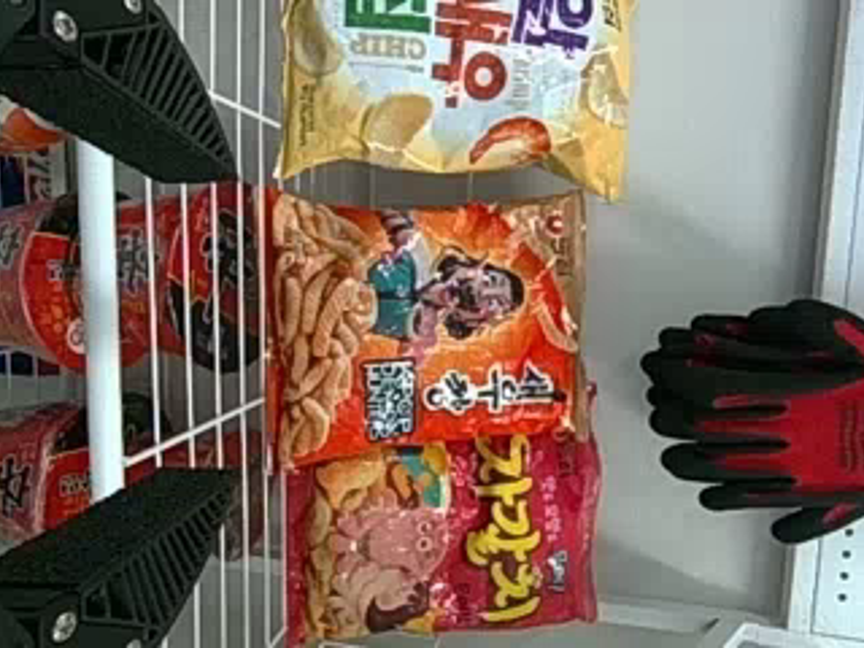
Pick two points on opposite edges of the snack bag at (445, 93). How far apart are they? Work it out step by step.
Real size ≈ 22.0 cm
Edges: (284, 88), (627, 100)
Size in pixels = sqrt((627 - 284)^2 + (100 - 88)^2) = 343 px
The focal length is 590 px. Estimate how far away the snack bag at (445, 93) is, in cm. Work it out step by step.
Distance from the camera = focal length * real size / size in pixels = 590 * 22.0 / 343 = 37.8 cm
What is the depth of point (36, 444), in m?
0.406
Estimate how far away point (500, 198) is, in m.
0.439
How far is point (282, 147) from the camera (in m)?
0.349
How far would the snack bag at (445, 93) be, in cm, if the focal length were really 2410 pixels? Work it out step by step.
Distance from the camera = focal length * real size / size in pixels = 2410 * 22.0 / 343 = 154.6 cm
